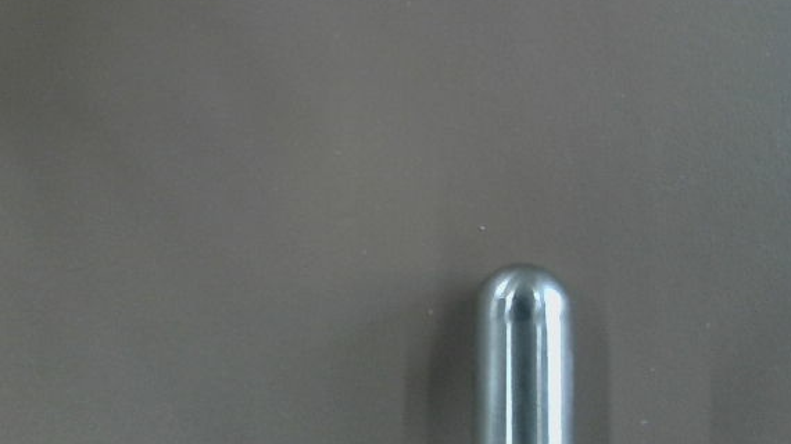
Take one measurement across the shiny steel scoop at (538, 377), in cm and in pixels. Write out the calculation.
Actual size ≈ 2.3 cm
Endpoints: (478, 377), (571, 378)
Size in pixels = √((571 − 478)² + (378 − 377)²) = 93 px
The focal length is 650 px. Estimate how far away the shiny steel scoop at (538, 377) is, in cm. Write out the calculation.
Depth = focal length × actual size / size in pixels = 650 × 2.3 / 93 = 16.1 cm
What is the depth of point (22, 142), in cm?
18.8
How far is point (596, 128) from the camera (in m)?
0.177
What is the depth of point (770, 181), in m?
0.172
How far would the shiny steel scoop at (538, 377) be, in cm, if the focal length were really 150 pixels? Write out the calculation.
Depth = focal length × actual size / size in pixels = 150 × 2.3 / 93 = 3.7 cm
